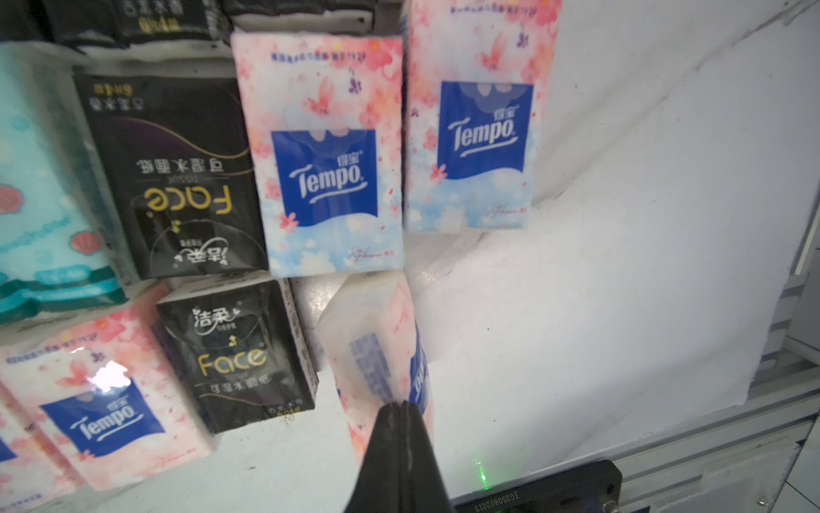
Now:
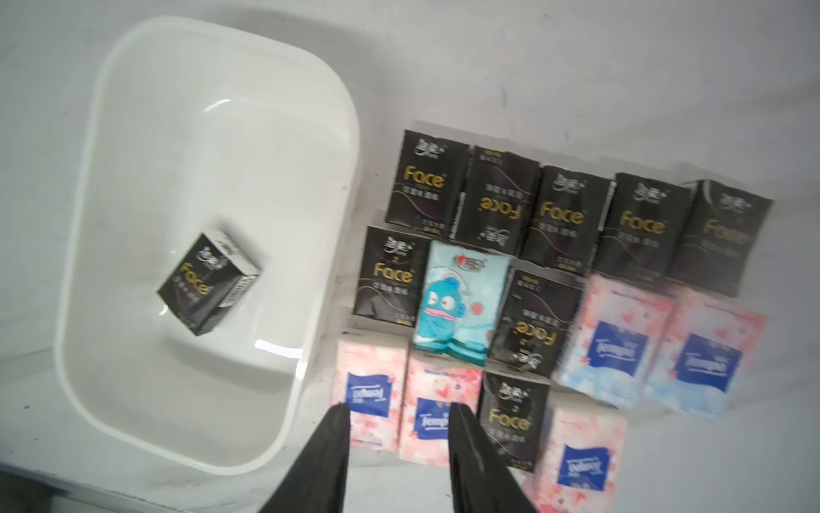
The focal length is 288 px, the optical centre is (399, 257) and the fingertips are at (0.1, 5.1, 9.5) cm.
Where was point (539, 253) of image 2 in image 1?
[82, 14]
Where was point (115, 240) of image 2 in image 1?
out of view
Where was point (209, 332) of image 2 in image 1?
out of view
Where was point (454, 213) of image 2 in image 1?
out of view
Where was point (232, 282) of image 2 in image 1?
out of view
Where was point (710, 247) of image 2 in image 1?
out of view
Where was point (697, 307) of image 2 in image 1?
[439, 20]
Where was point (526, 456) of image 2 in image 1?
[289, 396]
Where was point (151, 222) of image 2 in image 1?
out of view
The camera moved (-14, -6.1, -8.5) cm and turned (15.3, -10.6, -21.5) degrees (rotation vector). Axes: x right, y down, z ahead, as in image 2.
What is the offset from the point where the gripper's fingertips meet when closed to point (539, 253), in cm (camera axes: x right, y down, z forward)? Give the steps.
In image 1: (82, 14)
Lens distortion: small
Without the rotation = (82, 14) rotated by (-15.3, 10.6, 21.5) degrees = (284, 83)
Disparity in x = 284 - 539 = -255 px
Pixels from centre = 284 - 399 = -115 px
Depth = (focal length * move right - pixels from centre * move ahead) / disparity = (288 * (-14) - (-115) * (-8.5)) / (-255) = (-4032 - 977.5) / (-255) = -5009.5 / (-255) = 19.6 cm
Right of the camera = (x - centre x) * depth / focal length = (539 - 399) * 19.6 / 288 = 9.5 cm
Down from the camera = (y - centre y) * depth / focal length = (253 - 257) * 19.6 / 288 = -0.3 cm
Offset = (right, down, depth) - fingertips = (9.5, -0.3, 19.6) - (0.1, 5.1, 9.5) = (9.4, -5.4, 10.1) cm
If I closed now, would that point be between the fingertips? no
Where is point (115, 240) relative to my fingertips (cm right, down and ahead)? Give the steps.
In image 1: out of view, so can't triangulate
Estimated depth: about 19.9 cm
Right of the camera = (x - centre x) * depth / focal length = (115 - 399) * 19.9 / 288 = -19.6 cm
Down from the camera = (y - centre y) * depth / focal length = (240 - 257) * 19.9 / 288 = -1.2 cm
Offset = (right, down, depth) - fingertips = (-19.6, -1.2, 19.9) - (0.1, 5.1, 9.5) = (-19.7, -6.3, 10.4) cm
If I closed now, would that point be between the fingertips? no
